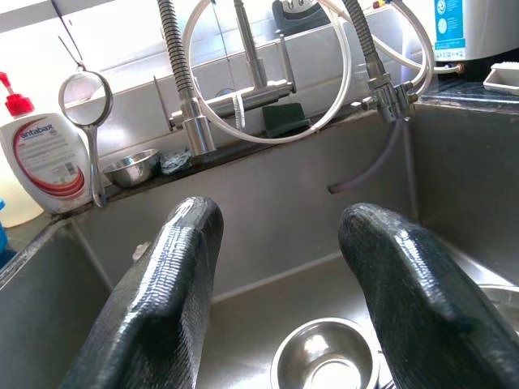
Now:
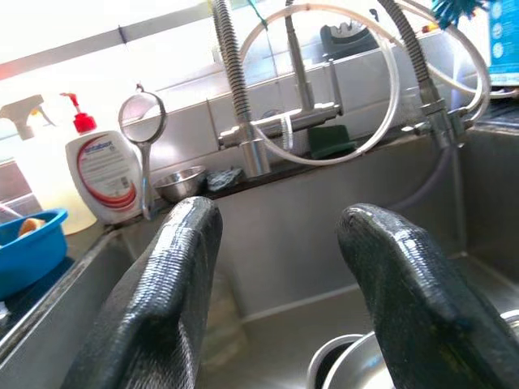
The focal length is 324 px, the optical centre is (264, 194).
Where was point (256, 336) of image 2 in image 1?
[219, 318]
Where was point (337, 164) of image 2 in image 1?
[293, 142]
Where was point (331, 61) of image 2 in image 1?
[282, 37]
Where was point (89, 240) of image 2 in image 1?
[34, 231]
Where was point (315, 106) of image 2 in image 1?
[268, 84]
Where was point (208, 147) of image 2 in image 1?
[160, 128]
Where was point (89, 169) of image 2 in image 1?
[29, 156]
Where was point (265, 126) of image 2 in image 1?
[216, 105]
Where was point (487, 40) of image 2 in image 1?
[433, 16]
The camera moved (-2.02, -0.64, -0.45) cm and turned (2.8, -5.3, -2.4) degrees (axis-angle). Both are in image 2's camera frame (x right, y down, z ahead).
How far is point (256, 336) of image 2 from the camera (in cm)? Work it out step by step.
Same point in image 1: (219, 318)
Lens distortion: small
Corrected for the turn = (219, 318) rotated by (-2.8, 5.3, 2.4) degrees = (243, 334)
Shift in x = 243 - 256 = -13 px
Pixels from centre = 243 - 264 = -21 px
Depth = (focal length × move right - pixels from centre × move ahead) / shift = (324 × (-2.02) - (-21) × (-0.45)) / (-13) = (-654.48 - 9.45) / (-13) = -663.93 / (-13) = 51.1 cm
